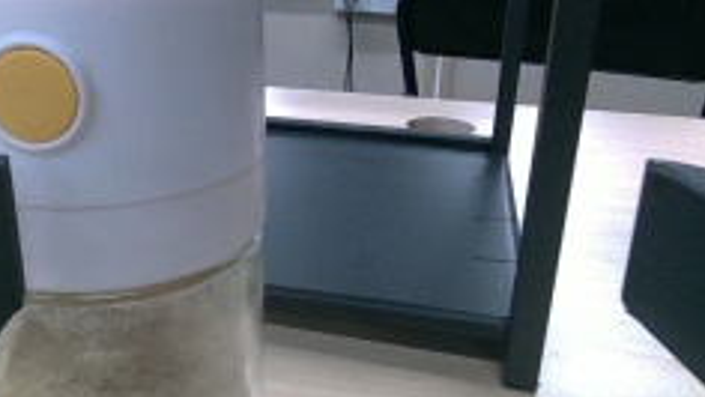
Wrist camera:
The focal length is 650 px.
Q1. What's the distance between the spot at pixel (x=174, y=123) and the spot at pixel (x=303, y=99) (cm)? Digits only.
A1. 45.3

Q2. distance camera the spot at pixel (x=321, y=114)
Measure in cm. Digits only.
A2. 49.2

Q3. Distance of the spot at pixel (x=141, y=285) relative to the spot at pixel (x=467, y=285) (cm)? Digits only.
A3. 15.8

Q4. So which is further, the spot at pixel (x=141, y=285) or the spot at pixel (x=425, y=270)?
A4. spot at pixel (x=425, y=270)

Q5. What's farther from the viewpoint: the spot at pixel (x=467, y=285) or the spot at pixel (x=174, y=123)?
A5. spot at pixel (x=467, y=285)

Q6. Out of the spot at pixel (x=150, y=171) and the spot at pixel (x=303, y=99), which one is the farther away?
A6. spot at pixel (x=303, y=99)

